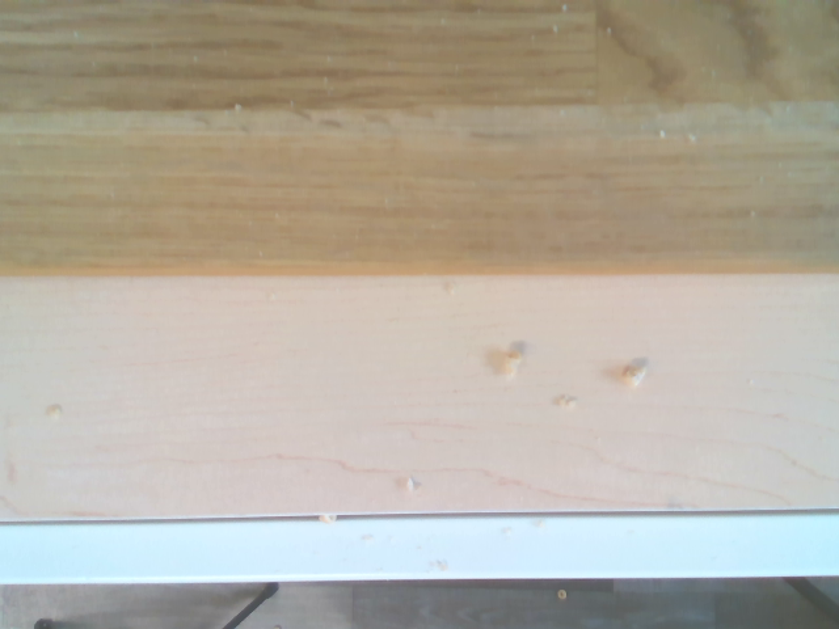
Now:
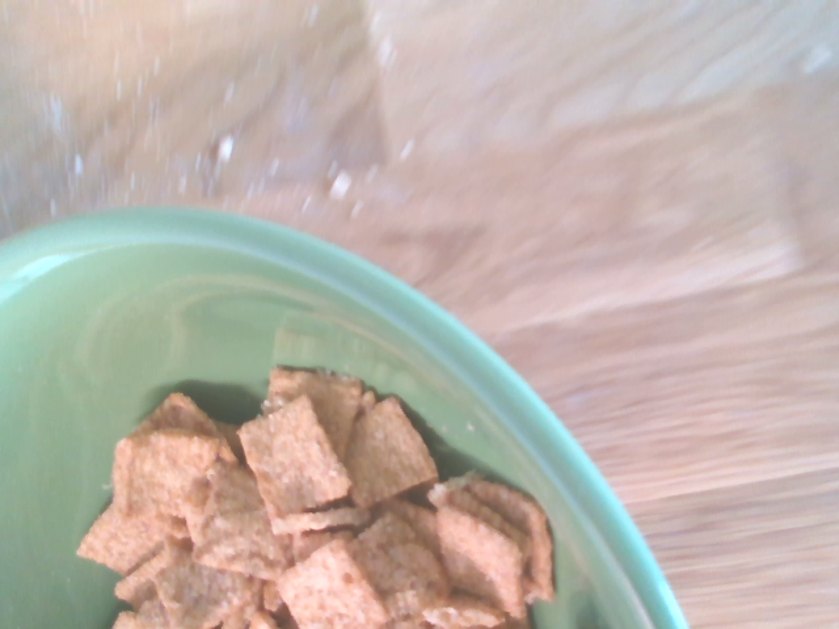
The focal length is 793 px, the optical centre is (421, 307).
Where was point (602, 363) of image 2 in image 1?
out of view
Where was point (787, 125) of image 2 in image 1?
out of view
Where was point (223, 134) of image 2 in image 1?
out of view
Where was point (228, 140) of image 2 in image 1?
out of view
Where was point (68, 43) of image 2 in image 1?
out of view
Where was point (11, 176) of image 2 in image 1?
out of view
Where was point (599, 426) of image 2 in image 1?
out of view
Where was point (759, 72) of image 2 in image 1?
out of view
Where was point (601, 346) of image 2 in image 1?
out of view
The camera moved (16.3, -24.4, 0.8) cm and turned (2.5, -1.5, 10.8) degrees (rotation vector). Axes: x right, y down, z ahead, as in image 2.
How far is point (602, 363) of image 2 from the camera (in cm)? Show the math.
Match in image 1: out of view, so can't triangulate
Estimated depth ≈ 20.6 cm
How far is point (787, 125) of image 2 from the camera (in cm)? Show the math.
Match in image 1: out of view, so can't triangulate
Estimated depth ≈ 20.5 cm
